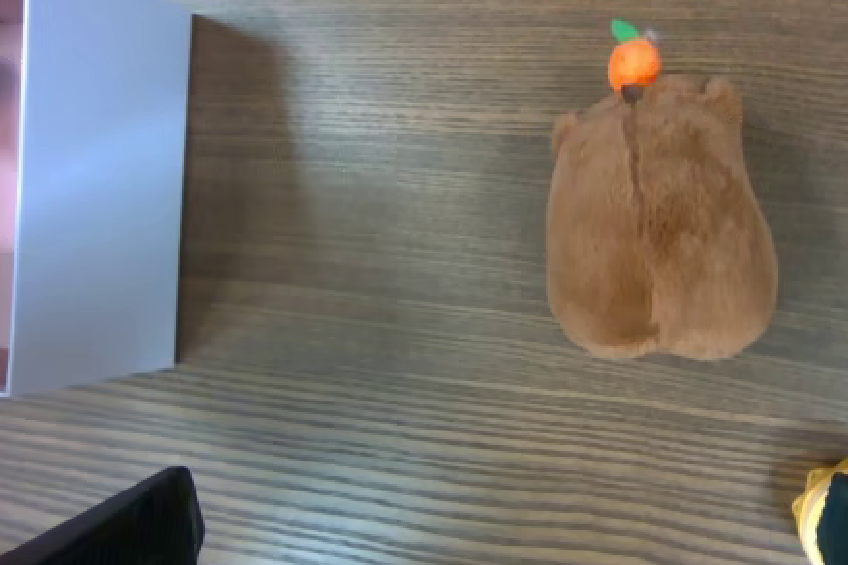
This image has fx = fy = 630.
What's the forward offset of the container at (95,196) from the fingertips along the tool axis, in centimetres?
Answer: 19.0
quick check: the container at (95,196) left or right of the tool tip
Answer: left
